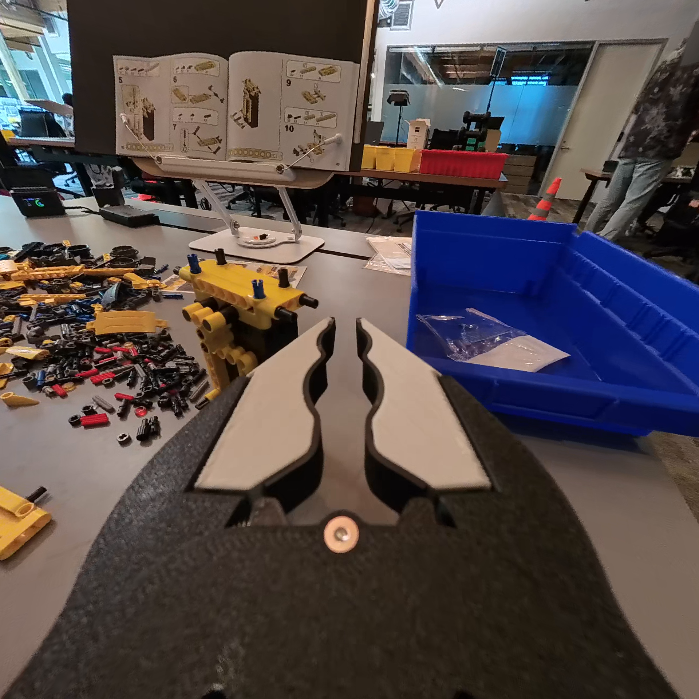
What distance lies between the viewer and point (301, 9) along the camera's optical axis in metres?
0.370

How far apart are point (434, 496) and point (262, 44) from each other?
0.554m

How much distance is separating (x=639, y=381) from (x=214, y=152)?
568 millimetres

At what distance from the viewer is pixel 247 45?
0.388m

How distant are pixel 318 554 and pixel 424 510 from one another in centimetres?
2.3

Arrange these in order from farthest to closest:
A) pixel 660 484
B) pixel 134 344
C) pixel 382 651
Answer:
pixel 134 344 > pixel 660 484 > pixel 382 651

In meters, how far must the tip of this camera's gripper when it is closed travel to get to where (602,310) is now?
0.302

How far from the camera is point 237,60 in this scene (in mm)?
391

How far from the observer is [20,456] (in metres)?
0.195

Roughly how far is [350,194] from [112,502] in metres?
1.895

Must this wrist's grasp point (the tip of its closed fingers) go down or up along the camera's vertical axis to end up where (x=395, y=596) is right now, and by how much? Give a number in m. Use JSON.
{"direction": "down", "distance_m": 0.052}

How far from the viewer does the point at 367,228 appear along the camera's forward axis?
357.6cm

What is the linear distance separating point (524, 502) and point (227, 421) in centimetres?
7.3

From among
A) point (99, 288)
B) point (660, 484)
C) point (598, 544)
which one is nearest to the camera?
point (598, 544)

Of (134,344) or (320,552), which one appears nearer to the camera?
(320,552)

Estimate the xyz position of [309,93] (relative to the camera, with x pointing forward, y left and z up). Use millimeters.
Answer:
(390, 53, 340)

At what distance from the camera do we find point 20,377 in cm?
25.4

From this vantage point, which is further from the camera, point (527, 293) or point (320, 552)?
point (527, 293)

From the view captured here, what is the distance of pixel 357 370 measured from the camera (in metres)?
0.284

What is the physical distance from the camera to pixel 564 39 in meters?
4.956

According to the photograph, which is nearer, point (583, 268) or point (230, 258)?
point (583, 268)

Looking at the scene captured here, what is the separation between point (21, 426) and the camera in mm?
214

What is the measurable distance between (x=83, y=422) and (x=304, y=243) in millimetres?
473

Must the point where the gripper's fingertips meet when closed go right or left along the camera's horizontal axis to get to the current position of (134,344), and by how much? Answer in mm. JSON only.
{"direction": "left", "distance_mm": 219}

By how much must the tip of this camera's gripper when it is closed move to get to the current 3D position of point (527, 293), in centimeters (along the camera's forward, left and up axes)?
(28.6, -26.6, 6.9)

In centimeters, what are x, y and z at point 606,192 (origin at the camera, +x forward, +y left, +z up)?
(279.6, -245.3, 149.4)

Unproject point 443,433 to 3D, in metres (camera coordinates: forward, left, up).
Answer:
(0.076, -0.024, -0.022)
